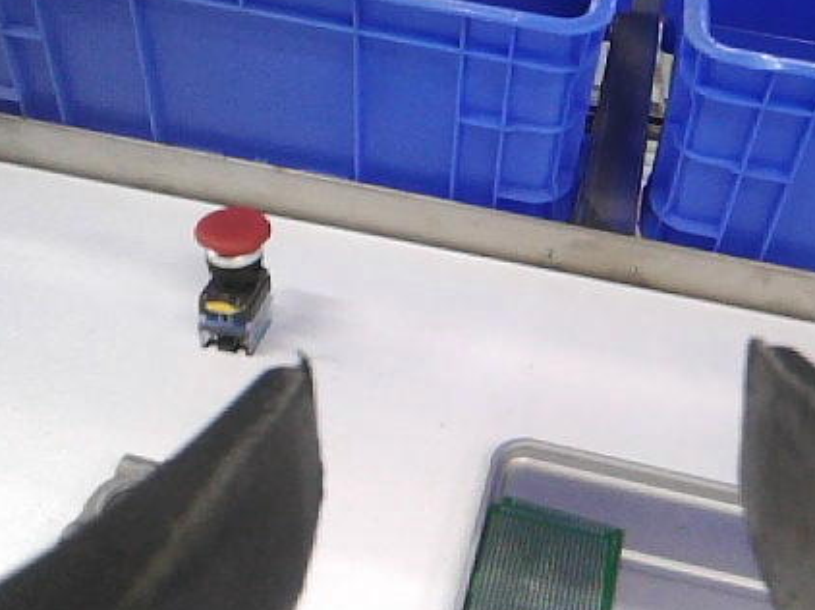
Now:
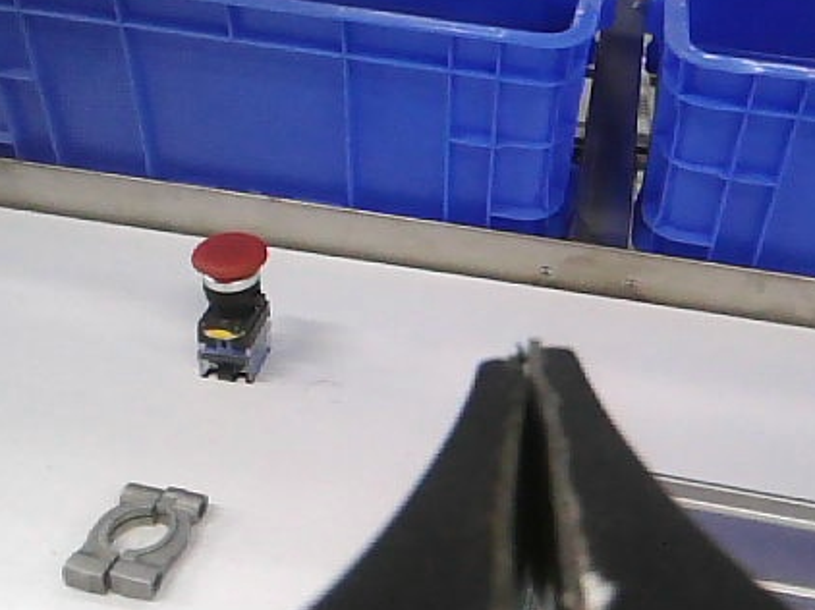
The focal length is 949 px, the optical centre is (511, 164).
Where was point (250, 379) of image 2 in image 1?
[249, 351]
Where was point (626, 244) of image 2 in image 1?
[633, 231]
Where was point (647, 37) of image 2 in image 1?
[665, 18]
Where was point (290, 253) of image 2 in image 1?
[294, 224]
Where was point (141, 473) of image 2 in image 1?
[138, 445]
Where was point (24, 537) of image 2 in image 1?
[19, 506]
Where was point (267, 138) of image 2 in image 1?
[275, 108]
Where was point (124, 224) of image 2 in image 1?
[129, 187]
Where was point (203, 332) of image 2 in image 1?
[204, 305]
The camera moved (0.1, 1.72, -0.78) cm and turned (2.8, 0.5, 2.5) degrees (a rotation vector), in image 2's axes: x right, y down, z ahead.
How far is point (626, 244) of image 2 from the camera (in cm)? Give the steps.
Same point in image 1: (633, 231)
Lens distortion: small
With the camera's turn undone = (633, 231) rotated by (-2.8, -0.5, -2.5) degrees = (629, 272)
Parallax in y = 272 - 244 = 28 px
Pixels from centre = 272 - 164 = 108 px
Depth = (focal length × move down - pixels from centre × move ahead) / parallax = (949 × 1.72 - 108 × (-0.78)) / 28 = (1632.28 - (-84.24)) / 28 = 1716.52 / 28 = 61.3 cm
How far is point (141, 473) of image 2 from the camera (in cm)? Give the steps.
Same point in image 1: (138, 445)
Lens distortion: small
With the camera's turn undone = (138, 445) rotated by (-2.8, -0.5, -2.5) degrees = (136, 514)
Parallax in y = 514 - 473 = 41 px
Pixels from centre = 514 - 164 = 350 px
Depth = (focal length × move down - pixels from centre × move ahead) / parallax = (949 × 1.72 - 350 × (-0.78)) / 41 = (1632.28 - (-273)) / 41 = 1905.28 / 41 = 46.5 cm
